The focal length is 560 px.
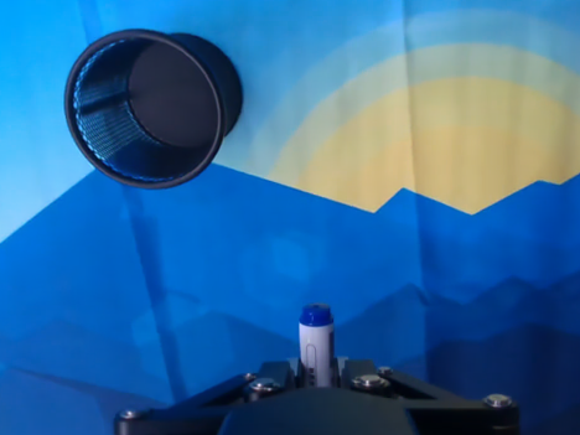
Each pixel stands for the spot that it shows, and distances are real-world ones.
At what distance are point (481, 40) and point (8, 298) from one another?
1.371 ft

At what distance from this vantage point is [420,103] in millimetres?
404

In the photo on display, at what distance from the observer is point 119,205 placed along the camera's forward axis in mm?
442

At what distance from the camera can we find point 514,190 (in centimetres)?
42.0

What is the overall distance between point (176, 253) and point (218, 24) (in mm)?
177

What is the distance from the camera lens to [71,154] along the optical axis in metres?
0.43

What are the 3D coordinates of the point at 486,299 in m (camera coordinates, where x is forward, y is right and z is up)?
(0.448, 0.160, -0.067)

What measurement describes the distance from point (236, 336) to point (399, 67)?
252 millimetres

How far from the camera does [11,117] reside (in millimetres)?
425

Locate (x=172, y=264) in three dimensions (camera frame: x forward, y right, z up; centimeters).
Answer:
(45.5, -9.3, -3.8)

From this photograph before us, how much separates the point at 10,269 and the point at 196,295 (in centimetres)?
14.8

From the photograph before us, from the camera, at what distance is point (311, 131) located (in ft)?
1.36

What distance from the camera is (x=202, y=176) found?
431 mm

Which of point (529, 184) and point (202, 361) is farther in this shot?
point (202, 361)

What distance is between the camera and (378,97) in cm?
40.4

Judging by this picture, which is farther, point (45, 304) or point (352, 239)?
point (45, 304)

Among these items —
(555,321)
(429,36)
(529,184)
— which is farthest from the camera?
(555,321)

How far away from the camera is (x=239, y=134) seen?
0.42 m

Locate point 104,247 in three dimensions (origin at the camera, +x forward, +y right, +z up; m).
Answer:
(0.454, -0.145, -0.023)

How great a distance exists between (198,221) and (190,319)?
86 mm

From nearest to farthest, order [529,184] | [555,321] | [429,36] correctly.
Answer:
1. [429,36]
2. [529,184]
3. [555,321]

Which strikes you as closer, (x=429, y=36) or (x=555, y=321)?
(x=429, y=36)

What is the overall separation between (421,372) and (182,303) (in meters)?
0.21
